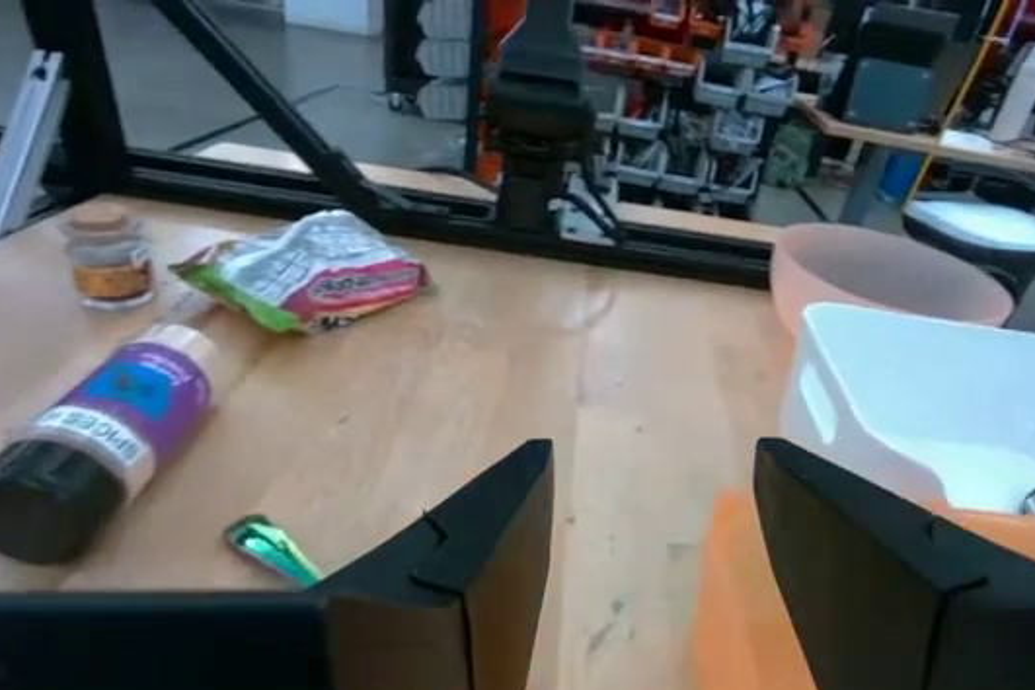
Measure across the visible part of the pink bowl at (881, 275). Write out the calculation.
Physical size ≈ 16.5 cm
Opposite edges: (770, 281), (980, 271)
Apparent size = √((980 − 770)² + (281 − 271)²) = 210 px
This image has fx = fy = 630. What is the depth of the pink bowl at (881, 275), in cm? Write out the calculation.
Depth = focal length × physical size / apparent size = 630 × 16.5 / 210 = 49.5 cm
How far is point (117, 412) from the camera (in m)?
0.253
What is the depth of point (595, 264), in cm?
55.6
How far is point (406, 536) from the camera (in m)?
0.069
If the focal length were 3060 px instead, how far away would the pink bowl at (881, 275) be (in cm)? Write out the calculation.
Depth = focal length × physical size / apparent size = 3060 × 16.5 / 210 = 240.4 cm
